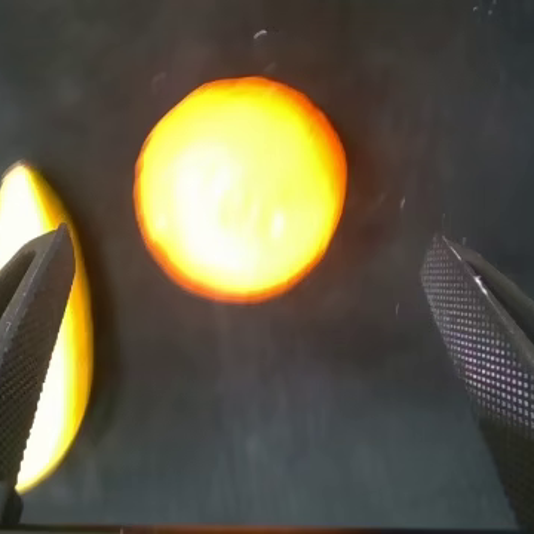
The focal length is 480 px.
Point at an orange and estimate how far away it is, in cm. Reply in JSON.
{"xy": [239, 190], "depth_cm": 14.3}
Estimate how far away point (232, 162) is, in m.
0.140
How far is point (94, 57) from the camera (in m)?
0.190
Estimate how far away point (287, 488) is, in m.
0.257
